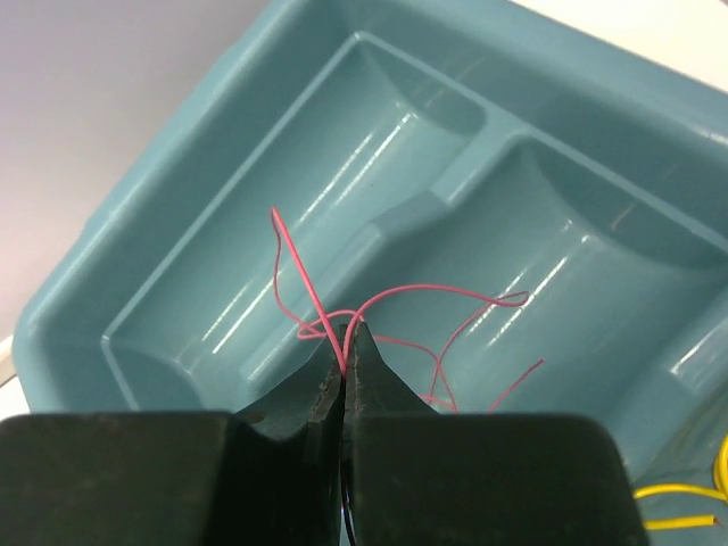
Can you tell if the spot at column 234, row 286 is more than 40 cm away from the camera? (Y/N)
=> N.
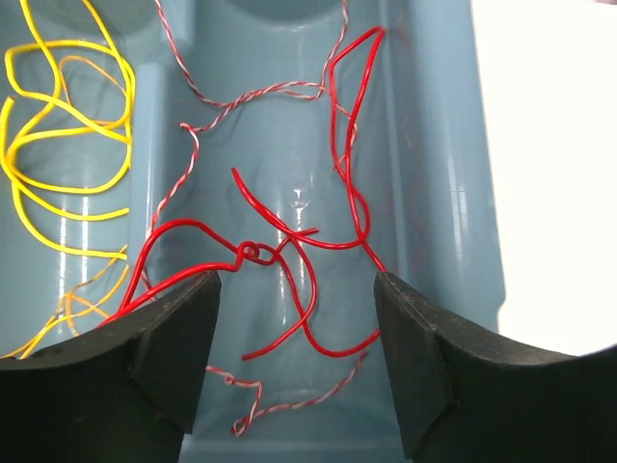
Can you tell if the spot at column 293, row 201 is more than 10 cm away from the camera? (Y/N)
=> Y.
